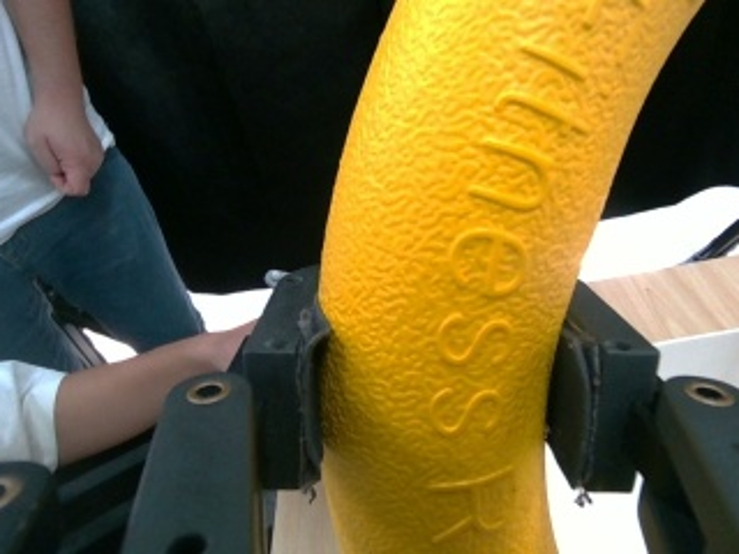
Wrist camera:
How far away does the spot at column 426, row 504 sit from the point where this was shot?
Answer:
0.078 metres.
How far away does the spot at column 638, row 204 sit from the point where this was shot?
Answer:
1.345 metres.
How far away does the spot at column 312, row 178 sit from the point where this was shot?
Answer:
1.297 metres.
How far away does the spot at column 402, row 68 sit from the point where this was shot?
Answer:
0.070 metres.
